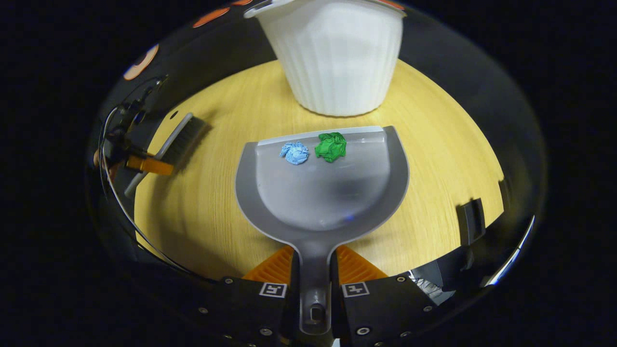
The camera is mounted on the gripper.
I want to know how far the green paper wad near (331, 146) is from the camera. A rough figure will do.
About 18 cm.
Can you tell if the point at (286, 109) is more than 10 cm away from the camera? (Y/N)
Y.
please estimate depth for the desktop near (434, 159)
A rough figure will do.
About 19 cm.
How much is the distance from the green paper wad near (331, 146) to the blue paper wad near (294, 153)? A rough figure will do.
About 5 cm.
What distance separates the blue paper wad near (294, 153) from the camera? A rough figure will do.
About 19 cm.
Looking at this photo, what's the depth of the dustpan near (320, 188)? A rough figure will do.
About 19 cm.
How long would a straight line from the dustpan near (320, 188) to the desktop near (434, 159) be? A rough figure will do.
About 19 cm.
